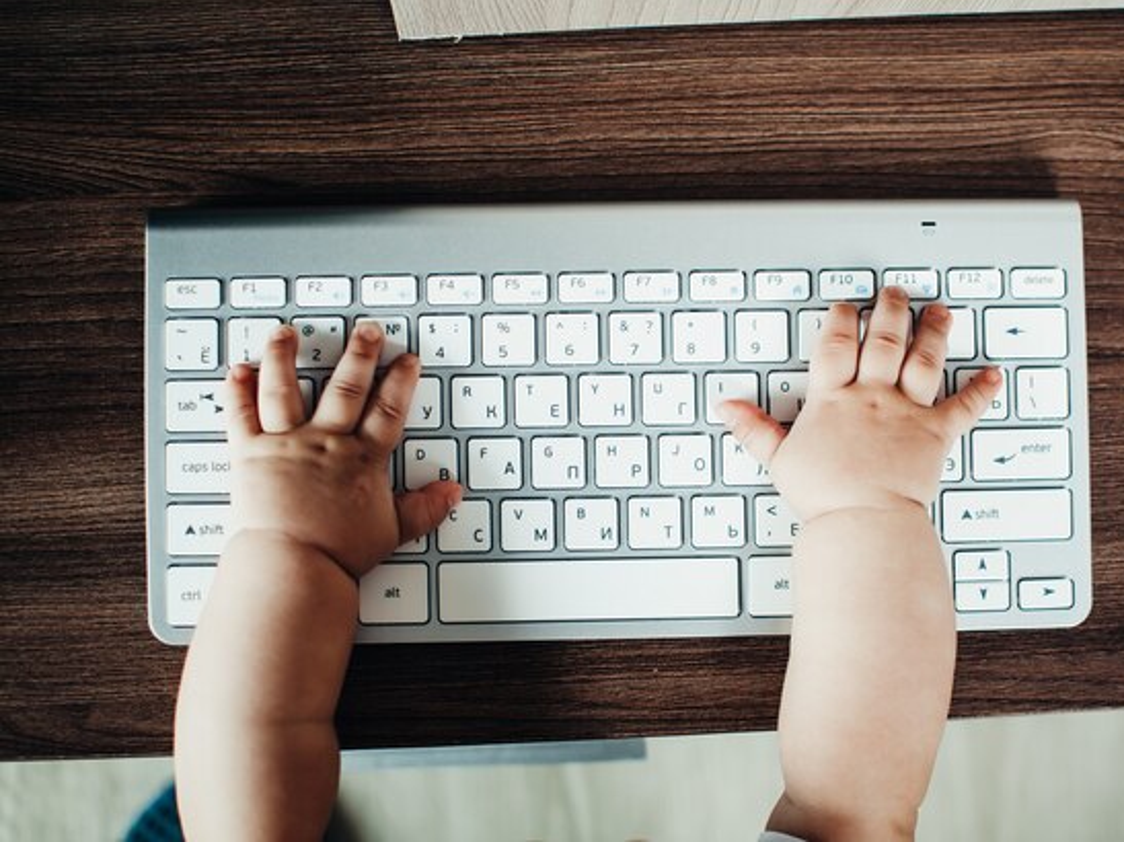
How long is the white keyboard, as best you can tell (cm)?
About 28.2 centimetres
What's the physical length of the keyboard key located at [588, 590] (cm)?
About 9.0 centimetres
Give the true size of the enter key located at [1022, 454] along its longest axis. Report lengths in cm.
About 3.0 centimetres
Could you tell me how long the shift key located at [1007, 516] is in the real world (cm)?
About 3.9 centimetres
